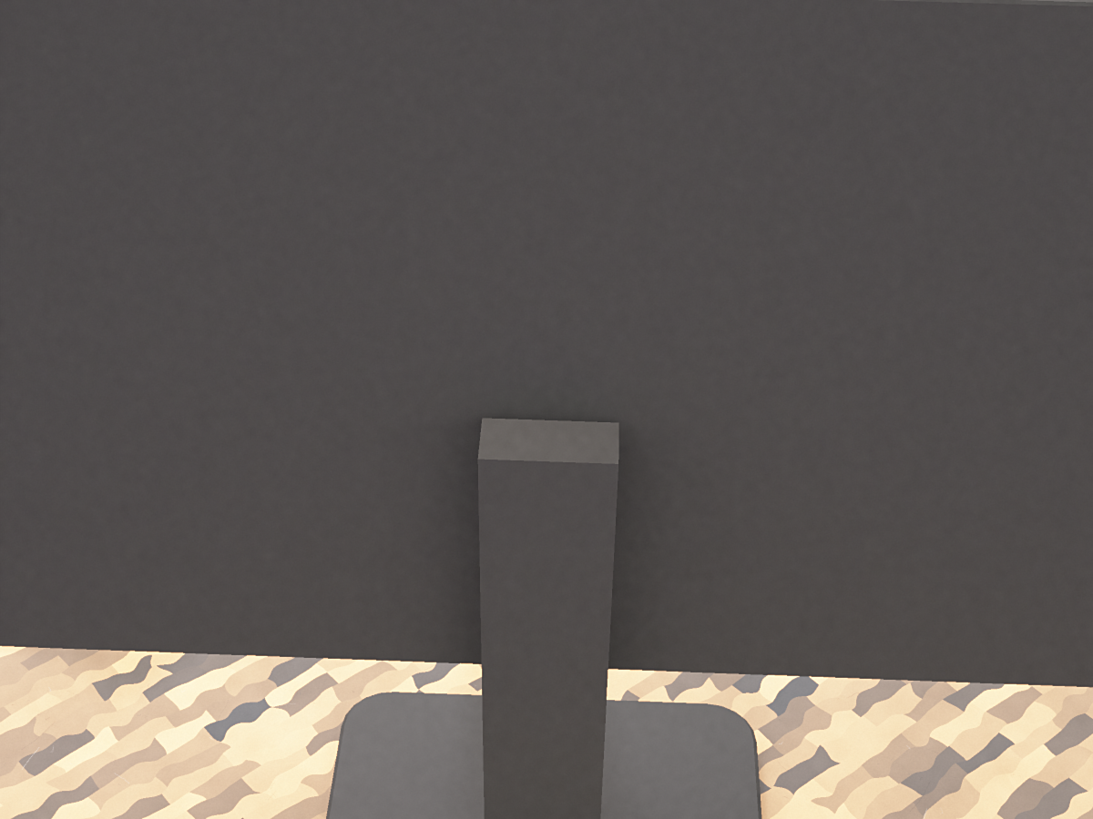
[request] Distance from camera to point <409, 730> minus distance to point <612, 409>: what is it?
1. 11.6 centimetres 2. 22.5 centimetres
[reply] 2
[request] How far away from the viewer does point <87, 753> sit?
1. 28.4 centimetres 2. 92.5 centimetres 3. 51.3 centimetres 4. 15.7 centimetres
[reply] 2
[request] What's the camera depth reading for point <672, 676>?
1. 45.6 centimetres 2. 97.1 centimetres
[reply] 2
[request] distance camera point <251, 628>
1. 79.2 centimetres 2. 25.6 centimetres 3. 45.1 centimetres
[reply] 1
